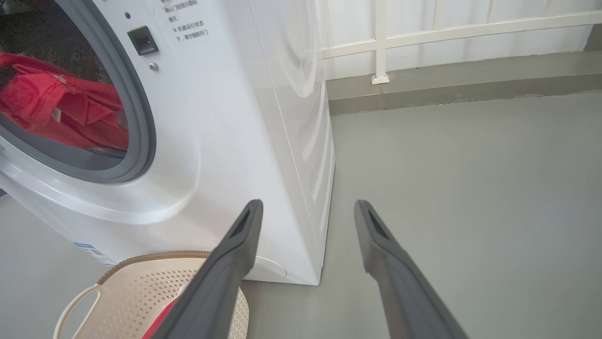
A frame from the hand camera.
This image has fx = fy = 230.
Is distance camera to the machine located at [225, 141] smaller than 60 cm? Yes.
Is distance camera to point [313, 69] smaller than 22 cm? No.
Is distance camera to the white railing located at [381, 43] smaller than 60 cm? No.
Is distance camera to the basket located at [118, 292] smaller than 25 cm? No.
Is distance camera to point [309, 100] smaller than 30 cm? No.
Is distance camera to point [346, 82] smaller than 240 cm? Yes.
